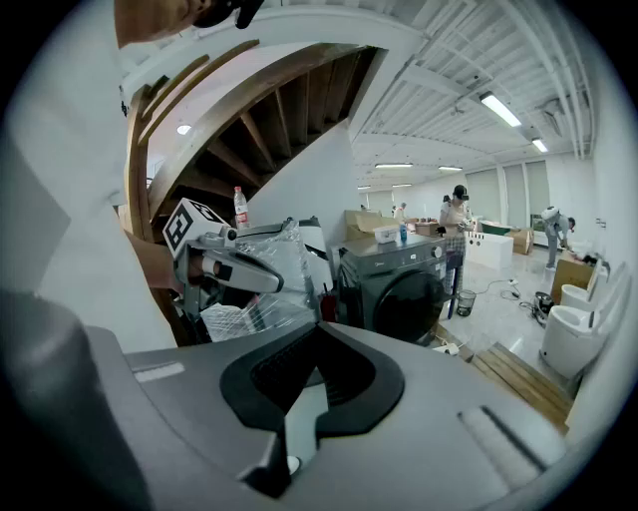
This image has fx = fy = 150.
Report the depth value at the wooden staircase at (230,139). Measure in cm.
87.3
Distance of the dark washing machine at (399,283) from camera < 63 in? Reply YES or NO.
YES.
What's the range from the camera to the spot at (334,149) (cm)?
189.2
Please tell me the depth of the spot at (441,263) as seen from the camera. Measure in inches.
30.5
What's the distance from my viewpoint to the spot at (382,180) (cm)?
533.6
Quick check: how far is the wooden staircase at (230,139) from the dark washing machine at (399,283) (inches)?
58.8
